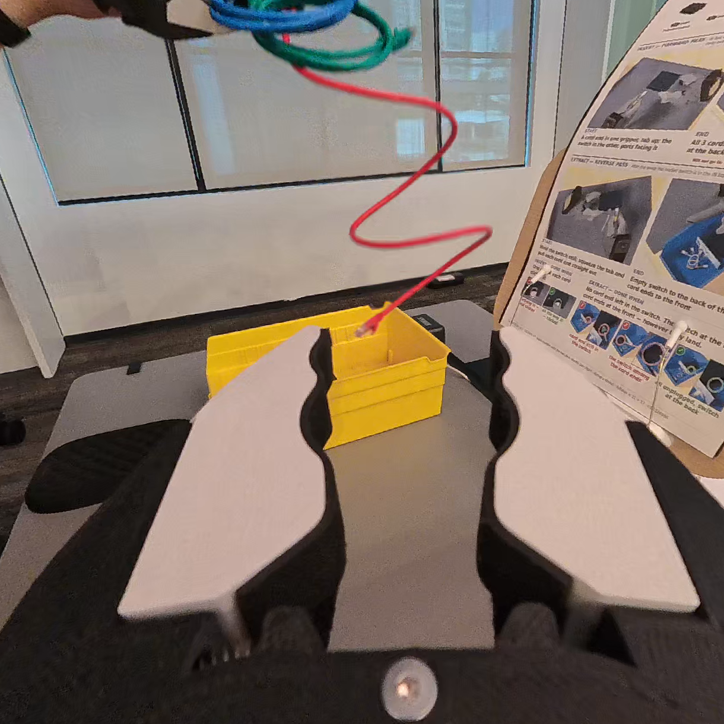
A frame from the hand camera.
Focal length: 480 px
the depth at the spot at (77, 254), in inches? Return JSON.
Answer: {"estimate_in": 109.5}
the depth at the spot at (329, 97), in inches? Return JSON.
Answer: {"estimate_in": 113.6}
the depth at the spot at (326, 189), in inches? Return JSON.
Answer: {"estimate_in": 119.3}
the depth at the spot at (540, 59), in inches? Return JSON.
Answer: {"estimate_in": 121.2}
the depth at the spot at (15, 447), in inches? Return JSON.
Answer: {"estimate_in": 80.0}
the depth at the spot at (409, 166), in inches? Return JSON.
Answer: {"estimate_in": 125.6}
